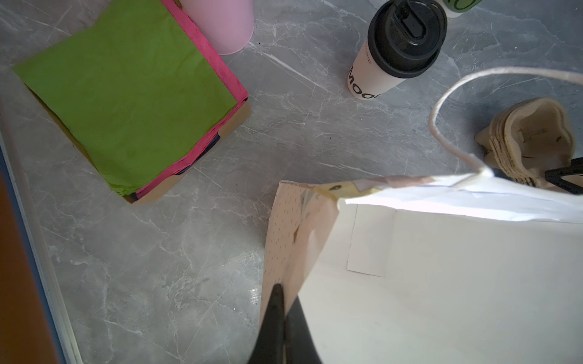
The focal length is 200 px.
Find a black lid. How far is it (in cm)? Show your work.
Pixel: (407, 27)
Opposite edges: (368, 38), (444, 38)
Apparent size = 444 - 368 = 76 px
True size ≈ 8.5 cm
Depth = focal length * true size / apparent size = 200 * 8.5 / 76 = 22.4 cm
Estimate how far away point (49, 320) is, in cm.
31.2
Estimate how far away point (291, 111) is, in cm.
34.4
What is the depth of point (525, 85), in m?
0.38
